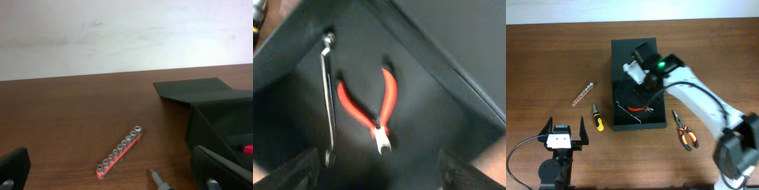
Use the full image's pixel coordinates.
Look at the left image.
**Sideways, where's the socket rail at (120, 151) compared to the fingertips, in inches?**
0.7 inches right

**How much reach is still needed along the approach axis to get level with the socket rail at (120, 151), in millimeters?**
Approx. 151 millimeters

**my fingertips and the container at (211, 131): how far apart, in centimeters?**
Approx. 20.4 centimeters

